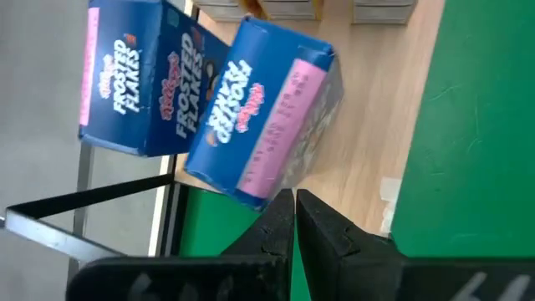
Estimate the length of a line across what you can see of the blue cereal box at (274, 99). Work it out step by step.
Real size ≈ 6.7 cm
Edge pixels: (235, 196), (302, 34)
Size in the image = √((302 − 235)² + (196 − 34)²) = 175 px
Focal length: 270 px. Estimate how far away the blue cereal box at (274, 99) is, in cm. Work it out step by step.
Depth = focal length × real size / size in the image = 270 × 6.7 / 175 = 10.3 cm
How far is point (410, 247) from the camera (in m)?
0.25
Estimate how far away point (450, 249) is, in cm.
24.1
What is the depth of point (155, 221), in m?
0.33
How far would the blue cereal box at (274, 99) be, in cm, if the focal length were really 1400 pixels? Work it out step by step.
Depth = focal length × real size / size in the image = 1400 × 6.7 / 175 = 53.6 cm
